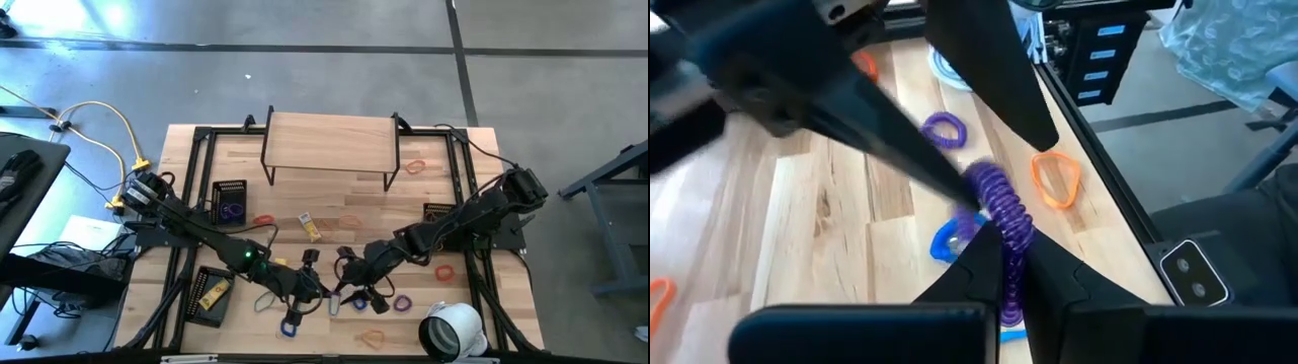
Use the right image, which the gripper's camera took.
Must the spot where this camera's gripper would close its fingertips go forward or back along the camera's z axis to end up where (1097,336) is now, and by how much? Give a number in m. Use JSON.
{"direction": "back", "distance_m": 0.064}

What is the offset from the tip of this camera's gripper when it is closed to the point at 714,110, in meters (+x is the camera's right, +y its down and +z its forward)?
(-0.104, -0.046, 0.007)

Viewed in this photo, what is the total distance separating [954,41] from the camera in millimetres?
119

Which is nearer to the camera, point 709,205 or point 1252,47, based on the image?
point 709,205

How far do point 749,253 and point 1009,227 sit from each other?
10.82 inches

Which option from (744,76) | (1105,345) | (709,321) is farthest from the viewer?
(709,321)

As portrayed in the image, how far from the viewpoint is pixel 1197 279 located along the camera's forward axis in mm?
221

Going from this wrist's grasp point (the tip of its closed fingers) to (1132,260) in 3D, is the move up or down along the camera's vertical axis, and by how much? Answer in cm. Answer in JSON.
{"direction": "down", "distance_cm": 4.3}

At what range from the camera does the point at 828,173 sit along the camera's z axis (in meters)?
0.33

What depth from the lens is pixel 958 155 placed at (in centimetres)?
34.3

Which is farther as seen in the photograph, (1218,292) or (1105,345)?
(1218,292)

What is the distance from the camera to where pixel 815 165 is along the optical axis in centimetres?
33.5

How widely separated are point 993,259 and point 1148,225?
0.26 meters

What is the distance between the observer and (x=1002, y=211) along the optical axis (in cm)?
9.6

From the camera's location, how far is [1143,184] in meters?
1.41

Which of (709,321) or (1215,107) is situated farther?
(1215,107)

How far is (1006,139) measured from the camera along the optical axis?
356 millimetres

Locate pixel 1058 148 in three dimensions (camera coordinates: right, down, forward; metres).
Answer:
(0.087, -0.039, 0.348)

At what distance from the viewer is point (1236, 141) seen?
5.166ft

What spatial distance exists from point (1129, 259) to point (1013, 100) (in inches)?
8.55

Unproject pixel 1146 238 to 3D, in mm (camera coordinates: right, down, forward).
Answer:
(145, 46, 280)

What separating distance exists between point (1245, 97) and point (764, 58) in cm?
228.6

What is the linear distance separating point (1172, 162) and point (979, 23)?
5.436ft

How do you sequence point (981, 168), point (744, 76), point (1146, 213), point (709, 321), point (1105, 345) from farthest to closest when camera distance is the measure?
point (1146, 213) > point (709, 321) > point (981, 168) > point (744, 76) > point (1105, 345)

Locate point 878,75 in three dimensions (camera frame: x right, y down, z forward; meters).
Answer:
(-0.129, -0.145, 0.433)

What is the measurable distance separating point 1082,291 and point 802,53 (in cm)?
8.4

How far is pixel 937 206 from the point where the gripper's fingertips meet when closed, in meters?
0.20
